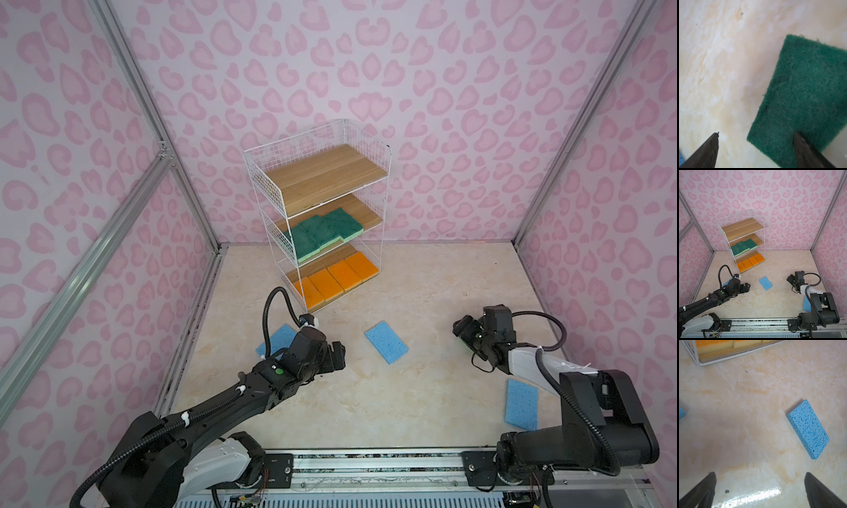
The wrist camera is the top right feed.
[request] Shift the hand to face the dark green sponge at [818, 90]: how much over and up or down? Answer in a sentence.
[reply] For a straight-on approach to the dark green sponge at [818, 90], shift the end effector 0.060 meters to the right and 0.043 meters up.
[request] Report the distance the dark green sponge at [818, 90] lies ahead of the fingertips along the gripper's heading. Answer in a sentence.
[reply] In the gripper's forward direction, the gap from the tips to the dark green sponge at [818, 90] measures 0.015 meters.
